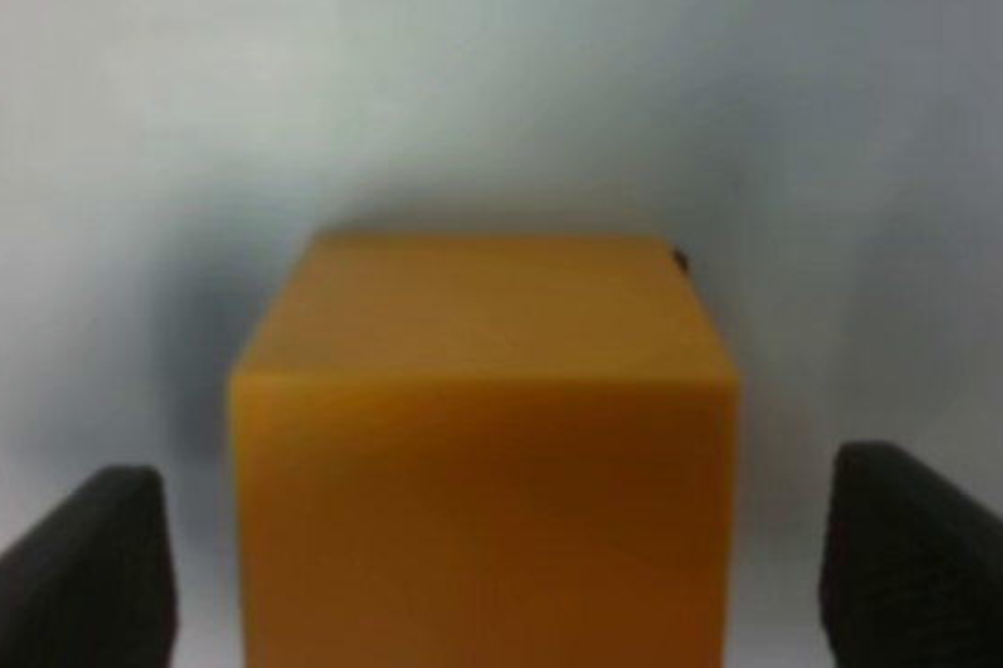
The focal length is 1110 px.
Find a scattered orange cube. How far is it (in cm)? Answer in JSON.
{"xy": [484, 431], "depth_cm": 8.6}
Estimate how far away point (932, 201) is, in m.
0.127
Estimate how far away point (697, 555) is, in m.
0.090
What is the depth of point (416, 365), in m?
0.087
